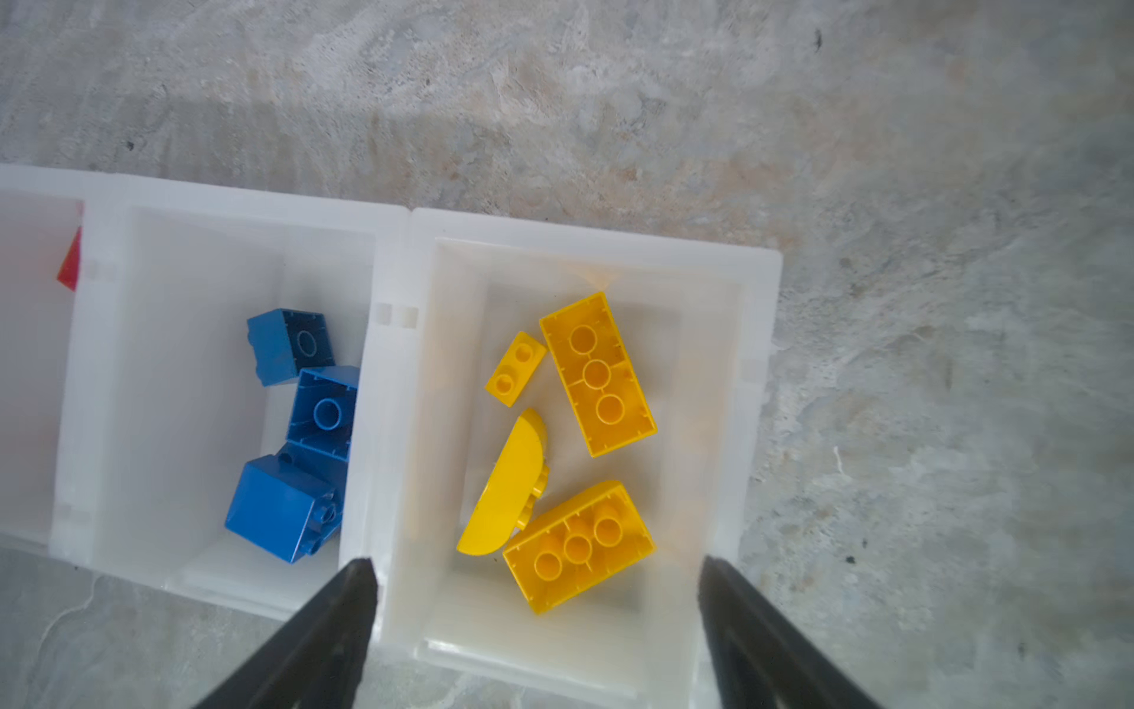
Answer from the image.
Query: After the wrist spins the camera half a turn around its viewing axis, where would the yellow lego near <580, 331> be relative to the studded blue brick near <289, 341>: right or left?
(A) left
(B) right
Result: A
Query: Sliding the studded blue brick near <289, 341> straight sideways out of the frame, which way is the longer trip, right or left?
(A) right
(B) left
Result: A
